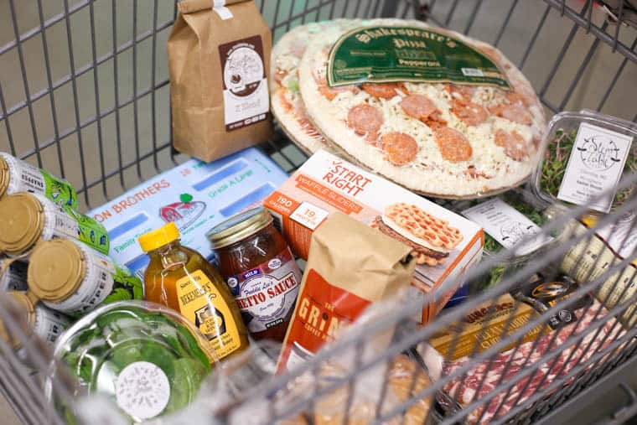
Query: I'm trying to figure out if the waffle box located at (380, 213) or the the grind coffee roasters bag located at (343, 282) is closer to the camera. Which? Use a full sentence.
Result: Between the the grind coffee roasters bag located at (343, 282) and the waffle box located at (380, 213), the nearer to the camera turns out to be the the grind coffee roasters bag.
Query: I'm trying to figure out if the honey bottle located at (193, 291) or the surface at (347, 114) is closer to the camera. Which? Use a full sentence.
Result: Between the surface at (347, 114) and the honey bottle located at (193, 291), the nearer to the camera turns out to be the honey bottle located at (193, 291).
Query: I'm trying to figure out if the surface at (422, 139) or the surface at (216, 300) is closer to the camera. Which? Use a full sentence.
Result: Between the surface at (216, 300) and the surface at (422, 139), the nearer to the camera turns out to be the surface at (216, 300).
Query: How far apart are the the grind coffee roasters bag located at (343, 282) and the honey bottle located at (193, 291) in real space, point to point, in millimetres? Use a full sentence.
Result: Taking depth into account, the the grind coffee roasters bag located at (343, 282) and the honey bottle located at (193, 291) are 174 millimeters apart.
